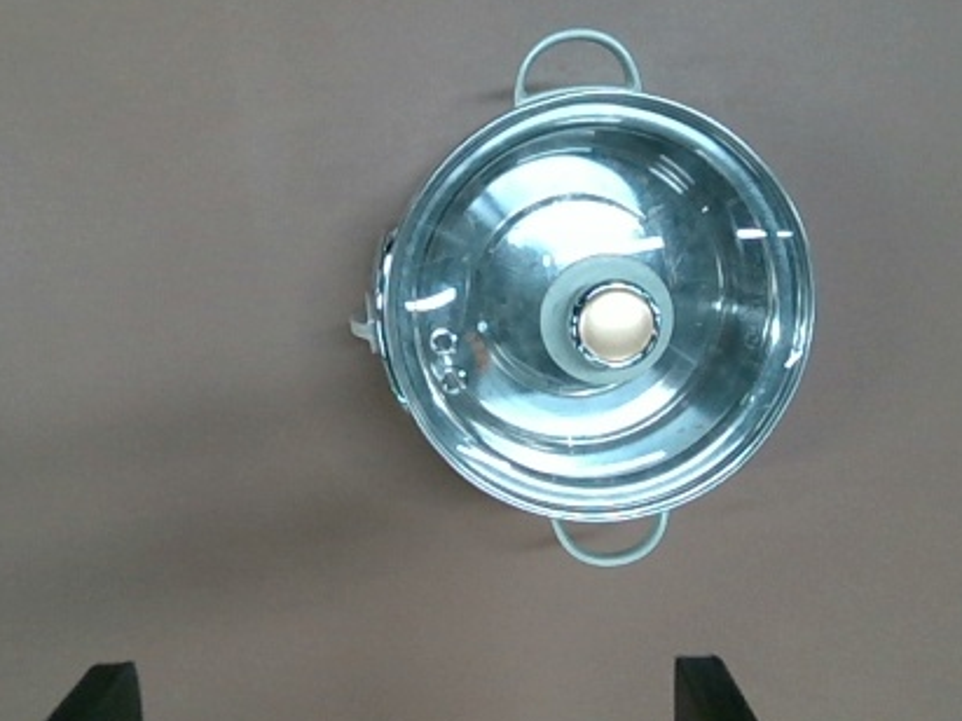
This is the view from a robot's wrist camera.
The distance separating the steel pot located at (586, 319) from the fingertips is 0.31 m.
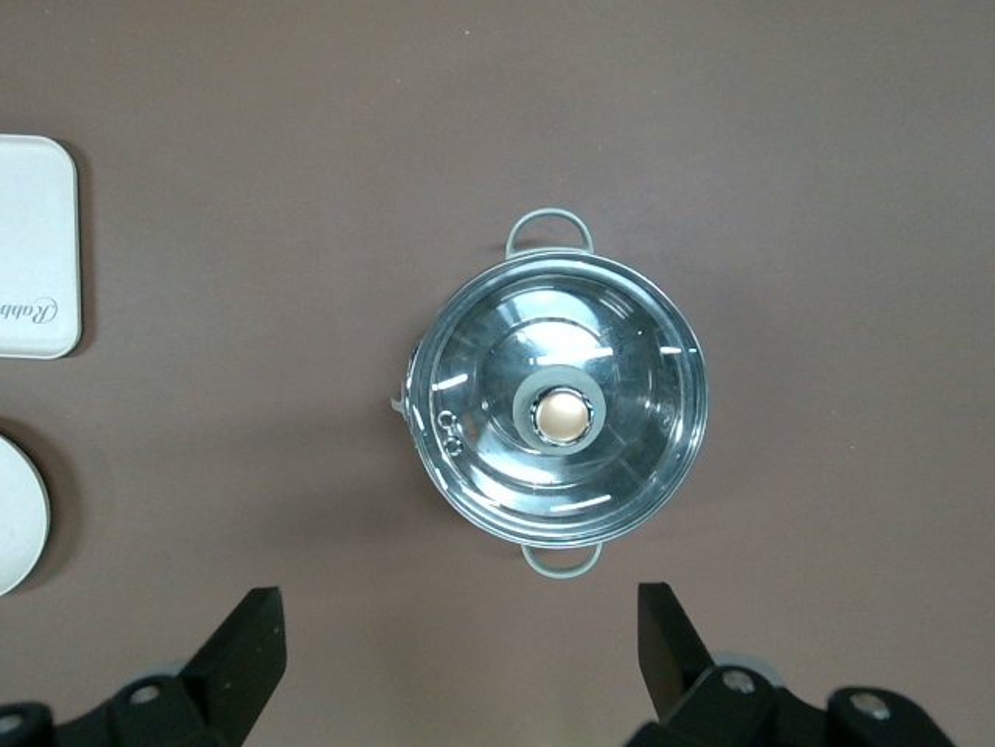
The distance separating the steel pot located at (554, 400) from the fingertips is 0.27 m.
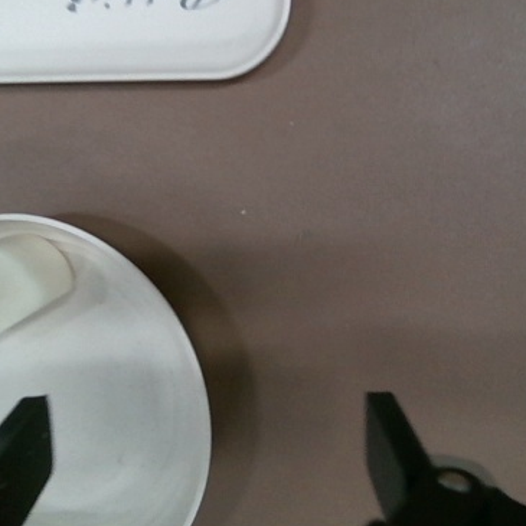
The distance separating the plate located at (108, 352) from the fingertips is 0.12 m.
